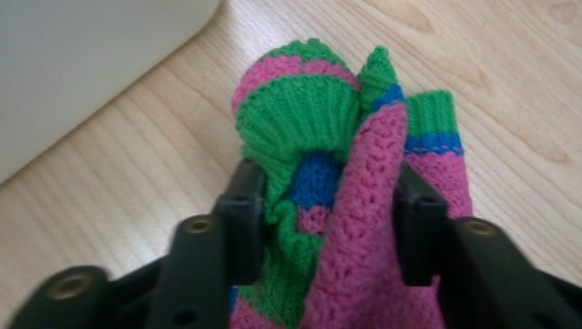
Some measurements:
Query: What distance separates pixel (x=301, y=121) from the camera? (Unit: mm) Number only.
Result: 85
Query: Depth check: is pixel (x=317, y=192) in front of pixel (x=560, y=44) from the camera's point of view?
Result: yes
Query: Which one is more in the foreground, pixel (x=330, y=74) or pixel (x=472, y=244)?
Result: pixel (x=472, y=244)
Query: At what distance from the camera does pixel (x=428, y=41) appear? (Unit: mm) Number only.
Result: 136
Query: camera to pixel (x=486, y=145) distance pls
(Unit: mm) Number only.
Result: 130
